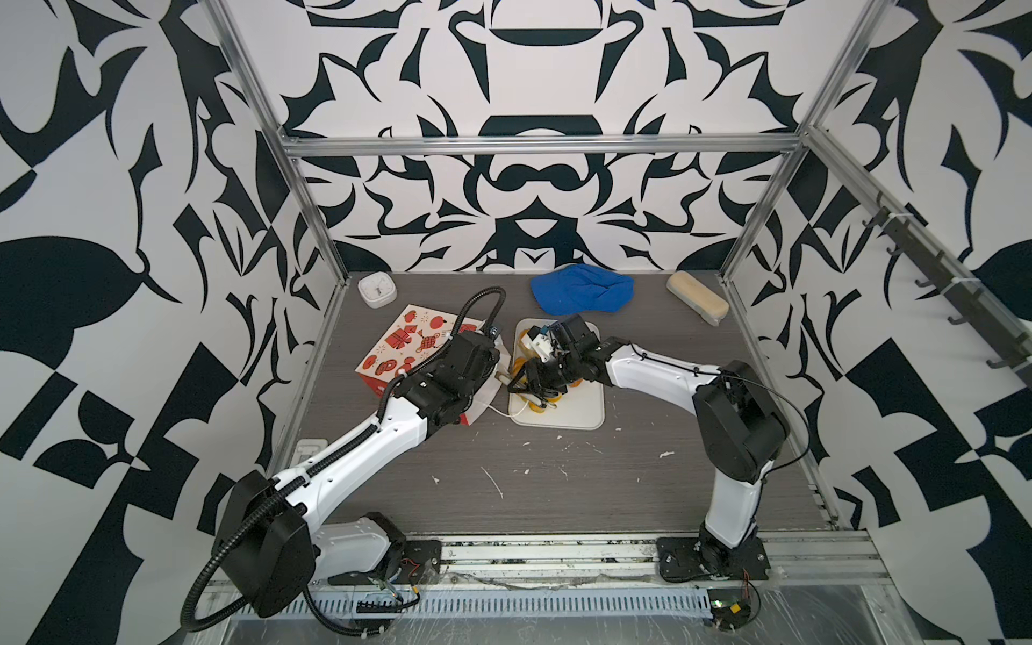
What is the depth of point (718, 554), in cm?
65.1
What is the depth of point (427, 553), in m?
0.755
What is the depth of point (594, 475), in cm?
85.8
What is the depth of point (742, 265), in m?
1.201
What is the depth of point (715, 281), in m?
1.232
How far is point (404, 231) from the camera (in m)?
1.140
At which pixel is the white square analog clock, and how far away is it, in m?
(378, 289), 1.149 m
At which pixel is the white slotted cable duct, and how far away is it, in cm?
(628, 603), 71.4 cm
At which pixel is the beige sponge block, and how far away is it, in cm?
(709, 305), 111.7 cm
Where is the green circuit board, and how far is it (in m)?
(727, 604), 0.718 m
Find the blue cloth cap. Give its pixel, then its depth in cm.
(578, 288), 113.9 cm
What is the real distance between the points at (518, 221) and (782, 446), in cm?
82.4
